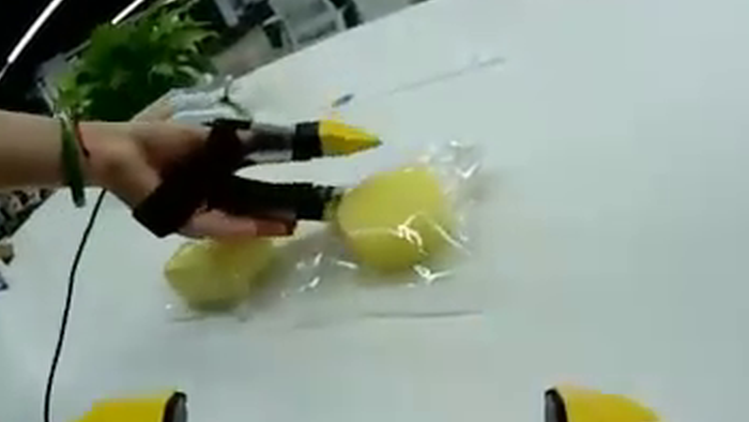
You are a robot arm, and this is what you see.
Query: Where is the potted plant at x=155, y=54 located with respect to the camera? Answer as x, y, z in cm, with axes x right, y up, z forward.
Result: [-42.1, 29.1, 80.8]
